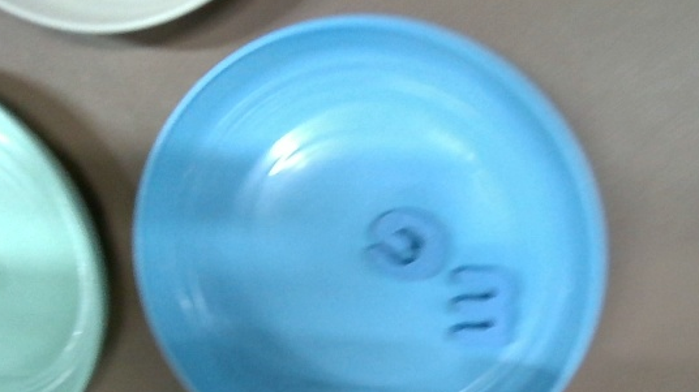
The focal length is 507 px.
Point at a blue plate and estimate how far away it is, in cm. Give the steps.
Position in the image: (276, 276)
Endpoints: (133, 232), (608, 252)
Span in the image = sqrt((608 - 133)^2 + (252 - 232)^2) = 475 px
Real span: about 20.2 cm
Distance = focal length * real span / span in the image = 507 * 20.2 / 475 = 21.6 cm
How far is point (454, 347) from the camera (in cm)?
23.1
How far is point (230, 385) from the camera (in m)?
0.241
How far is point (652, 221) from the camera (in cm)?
21.7
